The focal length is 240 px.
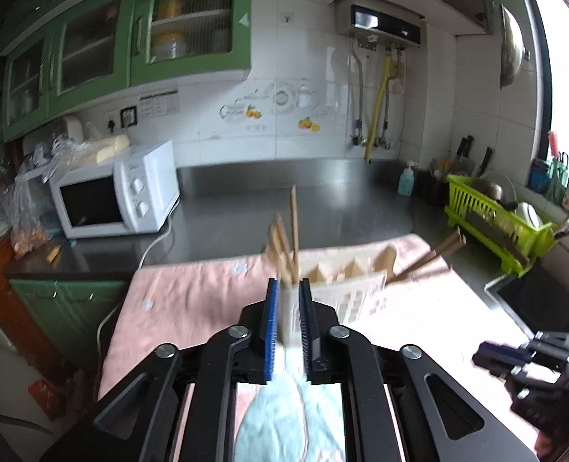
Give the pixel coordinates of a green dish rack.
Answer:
[494, 223]

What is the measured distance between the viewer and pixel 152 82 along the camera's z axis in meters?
0.50

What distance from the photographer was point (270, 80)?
832 millimetres

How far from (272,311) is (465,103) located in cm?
129.5

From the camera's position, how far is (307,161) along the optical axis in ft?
3.37

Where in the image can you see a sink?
(535, 296)

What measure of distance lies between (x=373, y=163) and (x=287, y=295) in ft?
3.28

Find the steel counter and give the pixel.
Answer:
(286, 207)

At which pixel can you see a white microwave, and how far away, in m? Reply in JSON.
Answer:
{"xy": [113, 196], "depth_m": 0.586}

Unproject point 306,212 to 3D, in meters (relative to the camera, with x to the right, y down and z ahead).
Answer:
(0.077, -0.064, 0.819)

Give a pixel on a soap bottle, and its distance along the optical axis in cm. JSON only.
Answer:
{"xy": [405, 180], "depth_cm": 98.2}

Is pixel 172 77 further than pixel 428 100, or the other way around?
pixel 428 100

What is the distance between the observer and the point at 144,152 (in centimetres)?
60.5

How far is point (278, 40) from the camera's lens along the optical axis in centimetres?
74.3

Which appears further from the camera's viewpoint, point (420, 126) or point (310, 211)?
point (420, 126)

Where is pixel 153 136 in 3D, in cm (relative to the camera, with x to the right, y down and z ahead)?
(-56.0, -39.7, 83.7)

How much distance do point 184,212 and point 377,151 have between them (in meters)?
0.93

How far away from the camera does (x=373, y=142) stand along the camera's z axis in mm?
1033

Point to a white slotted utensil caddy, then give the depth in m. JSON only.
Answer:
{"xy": [347, 292], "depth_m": 0.305}

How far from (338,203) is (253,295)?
0.57 metres

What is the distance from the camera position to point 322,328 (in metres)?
0.08

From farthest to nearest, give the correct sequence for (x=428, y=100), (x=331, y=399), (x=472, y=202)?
(x=428, y=100) > (x=472, y=202) > (x=331, y=399)

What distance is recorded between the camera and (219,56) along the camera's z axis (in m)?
0.50
